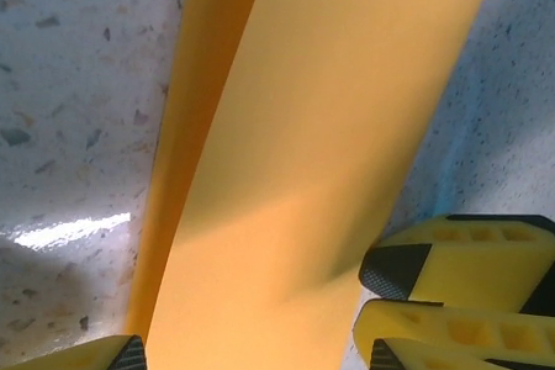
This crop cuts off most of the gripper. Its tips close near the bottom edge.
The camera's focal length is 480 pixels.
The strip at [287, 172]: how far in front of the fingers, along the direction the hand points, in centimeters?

It's 4.0 cm.

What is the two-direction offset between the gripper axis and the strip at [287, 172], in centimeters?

It's 0.7 cm to the right and 2.1 cm up in the gripper's frame.

